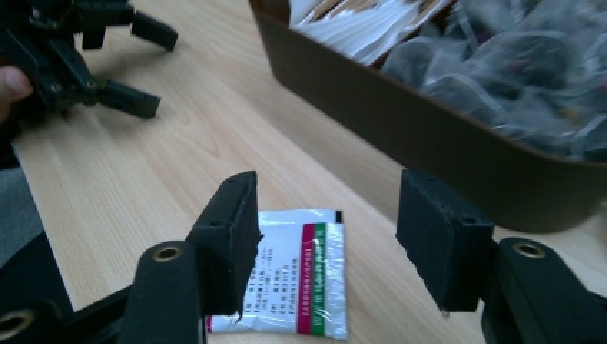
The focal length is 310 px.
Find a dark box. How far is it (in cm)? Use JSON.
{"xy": [538, 191], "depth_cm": 12.9}
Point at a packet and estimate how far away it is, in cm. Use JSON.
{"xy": [295, 303], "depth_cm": 15.7}
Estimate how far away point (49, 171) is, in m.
0.253
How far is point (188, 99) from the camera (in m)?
0.272
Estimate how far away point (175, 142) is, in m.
0.245
